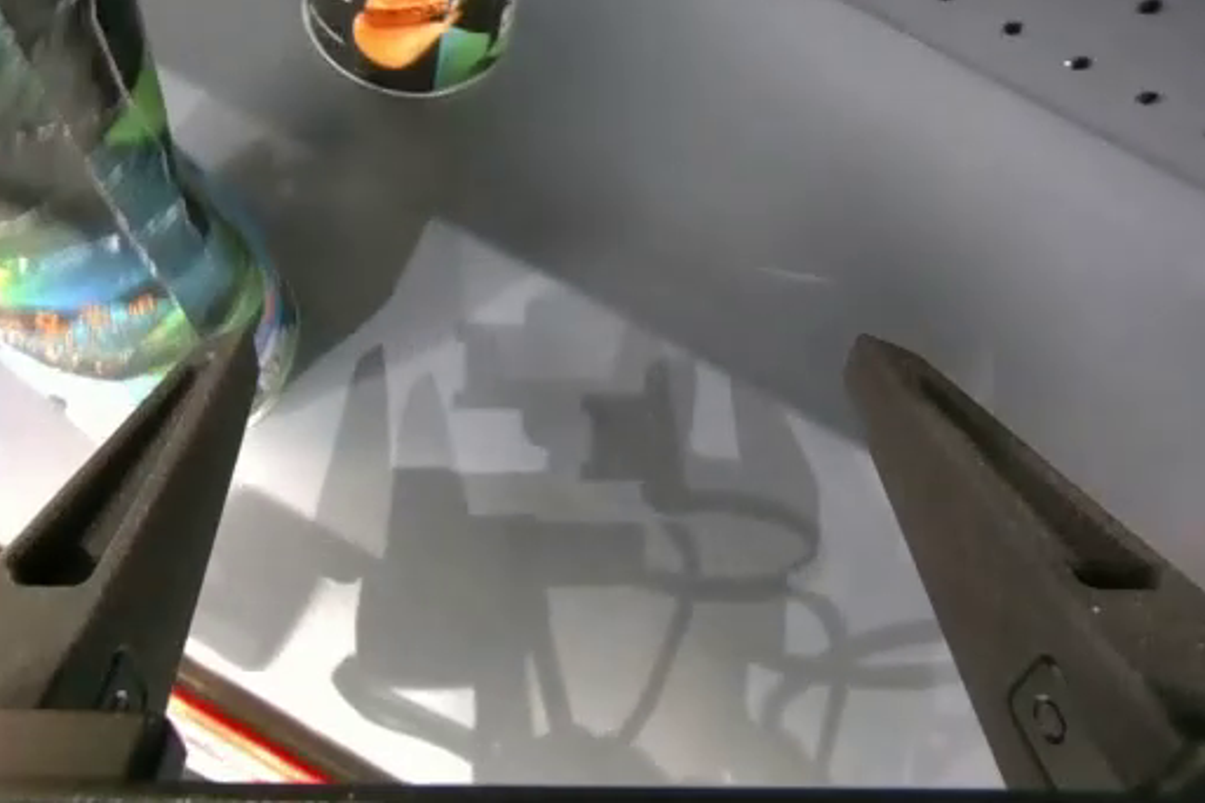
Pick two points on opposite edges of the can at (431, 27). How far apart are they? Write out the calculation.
Physical span ≈ 6.6 cm
Edges: (306, 27), (510, 27)
Span in pixels = 510 − 306 = 204 px
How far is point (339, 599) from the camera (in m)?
0.22
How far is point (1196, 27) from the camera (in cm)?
23.8
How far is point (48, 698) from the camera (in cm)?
6.5
